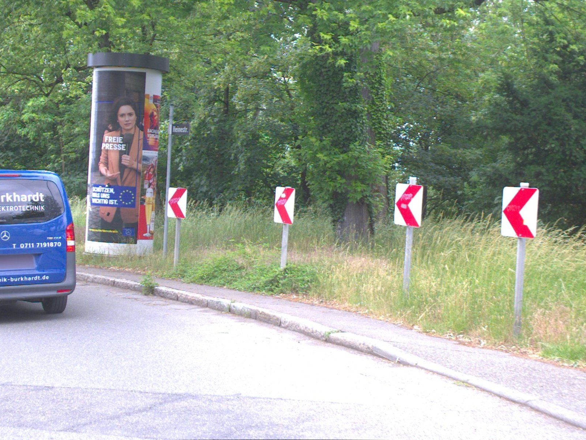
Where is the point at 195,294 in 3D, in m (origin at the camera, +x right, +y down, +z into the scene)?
(-1.33, 1.01, 17.17)

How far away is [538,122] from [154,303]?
6.62 meters

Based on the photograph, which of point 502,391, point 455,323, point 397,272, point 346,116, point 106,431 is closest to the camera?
point 106,431

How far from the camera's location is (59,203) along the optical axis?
48.6 ft

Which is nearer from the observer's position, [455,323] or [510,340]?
[510,340]

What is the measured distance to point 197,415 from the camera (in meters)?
8.92

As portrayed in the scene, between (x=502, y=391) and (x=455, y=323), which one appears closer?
(x=502, y=391)

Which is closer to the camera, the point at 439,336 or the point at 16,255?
the point at 439,336

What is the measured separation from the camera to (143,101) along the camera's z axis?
24472mm

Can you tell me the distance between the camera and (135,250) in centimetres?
2450

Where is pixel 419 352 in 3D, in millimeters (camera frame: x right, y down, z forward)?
(1146, 1193, 11371)

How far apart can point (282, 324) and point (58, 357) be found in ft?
9.82

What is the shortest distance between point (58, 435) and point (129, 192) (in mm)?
16412

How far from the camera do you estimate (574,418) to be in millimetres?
8372

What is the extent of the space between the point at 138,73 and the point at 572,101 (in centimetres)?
908

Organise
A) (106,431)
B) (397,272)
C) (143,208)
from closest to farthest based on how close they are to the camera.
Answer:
(106,431), (397,272), (143,208)

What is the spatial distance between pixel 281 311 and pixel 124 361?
3185mm

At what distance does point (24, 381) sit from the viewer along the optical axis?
1063 centimetres

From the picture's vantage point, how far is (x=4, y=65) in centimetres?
3058

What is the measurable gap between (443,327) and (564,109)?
659cm

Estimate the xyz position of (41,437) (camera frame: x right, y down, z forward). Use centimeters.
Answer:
(-165, 142, 822)

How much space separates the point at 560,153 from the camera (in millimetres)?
21024

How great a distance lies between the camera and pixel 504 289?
1340 cm
